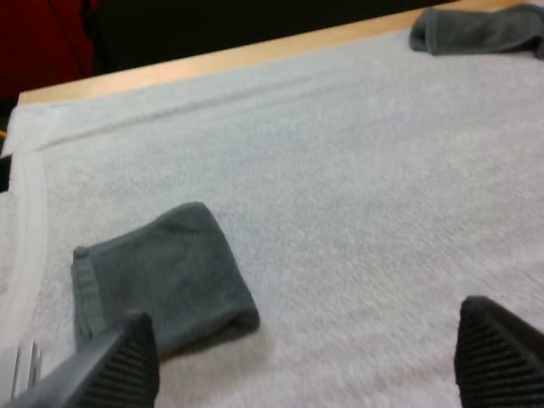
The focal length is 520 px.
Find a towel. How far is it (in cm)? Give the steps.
Pixel: (171, 269)
Edge pixels: (76, 326), (235, 261)
Span in pixels = √((235 − 76)² + (326 − 261)²) = 172 px
Real span ≈ 14.1 cm
Distance from the camera = focal length × real span ÷ span in pixels = 520 × 14.1 ÷ 172 = 42.6 cm
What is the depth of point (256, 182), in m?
0.56
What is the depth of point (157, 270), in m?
0.47
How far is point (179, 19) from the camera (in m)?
1.15
